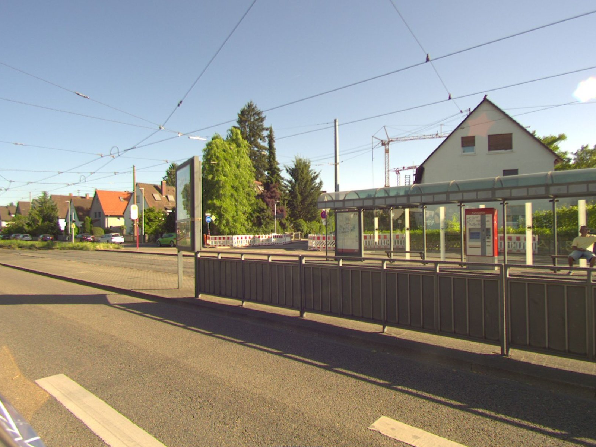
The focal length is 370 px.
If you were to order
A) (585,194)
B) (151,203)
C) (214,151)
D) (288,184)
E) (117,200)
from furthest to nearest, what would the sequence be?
(117,200)
(151,203)
(288,184)
(214,151)
(585,194)

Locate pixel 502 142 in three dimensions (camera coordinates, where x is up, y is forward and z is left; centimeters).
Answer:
(616, 2917, -1601)

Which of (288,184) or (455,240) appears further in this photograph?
(288,184)

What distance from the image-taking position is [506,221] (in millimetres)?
12357

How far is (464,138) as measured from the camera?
30.0m

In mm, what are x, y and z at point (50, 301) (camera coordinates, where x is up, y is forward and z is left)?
(-1659, 8112, 5419)

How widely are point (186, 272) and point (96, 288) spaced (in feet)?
11.8

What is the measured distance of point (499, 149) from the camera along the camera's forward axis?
2922cm

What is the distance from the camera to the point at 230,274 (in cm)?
689

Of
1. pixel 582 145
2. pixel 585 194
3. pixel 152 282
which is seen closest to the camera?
pixel 152 282

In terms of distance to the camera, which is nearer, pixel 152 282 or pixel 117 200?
pixel 152 282

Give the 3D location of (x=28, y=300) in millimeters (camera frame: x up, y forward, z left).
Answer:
(-1662, 8257, 5995)

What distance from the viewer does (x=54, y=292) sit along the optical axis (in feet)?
31.3

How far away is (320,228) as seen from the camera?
208 ft

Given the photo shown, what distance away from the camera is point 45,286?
10.7 metres

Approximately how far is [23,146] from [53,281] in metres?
8.25

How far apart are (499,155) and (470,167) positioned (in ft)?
7.37

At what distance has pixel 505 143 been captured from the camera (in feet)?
95.6

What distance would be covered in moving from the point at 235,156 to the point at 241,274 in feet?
118

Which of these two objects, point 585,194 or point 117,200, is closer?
point 585,194

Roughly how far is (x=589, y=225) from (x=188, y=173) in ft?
37.3

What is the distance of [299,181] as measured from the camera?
56808mm

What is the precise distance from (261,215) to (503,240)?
3193 centimetres
